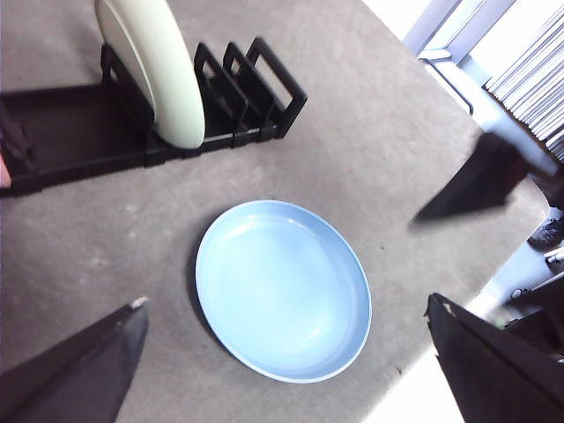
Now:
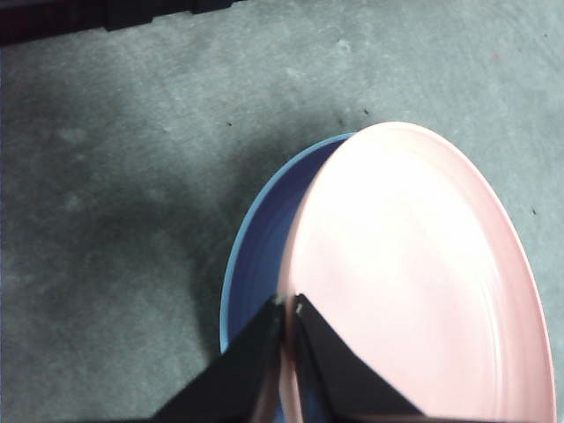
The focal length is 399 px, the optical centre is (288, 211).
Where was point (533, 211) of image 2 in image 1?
[382, 248]
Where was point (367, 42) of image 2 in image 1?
[272, 166]
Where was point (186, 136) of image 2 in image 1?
[181, 208]
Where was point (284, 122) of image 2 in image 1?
[228, 202]
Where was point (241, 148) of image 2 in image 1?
[207, 214]
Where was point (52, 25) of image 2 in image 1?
[123, 165]
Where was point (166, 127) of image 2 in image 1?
[172, 205]
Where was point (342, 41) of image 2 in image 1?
[257, 167]
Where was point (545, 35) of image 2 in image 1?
[384, 158]
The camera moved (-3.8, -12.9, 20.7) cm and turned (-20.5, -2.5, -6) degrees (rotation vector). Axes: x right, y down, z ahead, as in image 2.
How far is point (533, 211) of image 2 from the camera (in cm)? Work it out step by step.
In image 1: (382, 248)
Lens distortion: small
Corrected for the turn = (382, 248) rotated by (20.5, 2.5, 6) degrees = (407, 114)
Parallax in x = 407 - 533 = -126 px
Pixels from centre = 407 - 288 = 119 px
Depth = (focal length × move right - pixels from centre × move ahead) / parallax = (399 × (-3.8) - 119 × 20.7) / (-126) = (-1516.2 - 2463.3) / (-126) = -3979.5 / (-126) = 31.6 cm
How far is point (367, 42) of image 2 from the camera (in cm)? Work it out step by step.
In image 1: (272, 166)
Lens distortion: small
Corrected for the turn = (272, 166) rotated by (20.5, 2.5, 6) degrees = (302, 8)
Parallax in x = 302 - 367 = -65 px
Pixels from centre = 302 - 288 = 14 px
Depth = (focal length × move right - pixels from centre × move ahead) / parallax = (399 × (-3.8) - 14 × 20.7) / (-65) = (-1516.2 - 289.8) / (-65) = -1806 / (-65) = 27.8 cm
